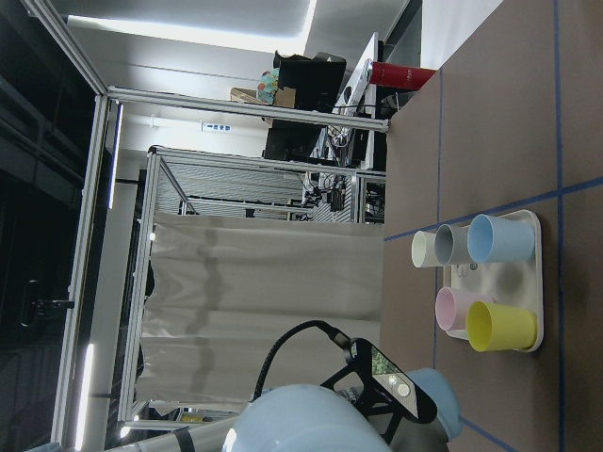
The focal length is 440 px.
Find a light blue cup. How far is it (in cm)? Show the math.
Location: (497, 239)
Edges: (501, 218), (501, 261)
Size in pixels = 261 - 218 = 43 px
Real size ≈ 6.4 cm
Depth = focal length · real size / size in pixels = 440 · 6.4 / 43 = 65.5 cm
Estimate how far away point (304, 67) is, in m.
2.12
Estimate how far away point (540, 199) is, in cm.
67.4
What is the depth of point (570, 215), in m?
0.61
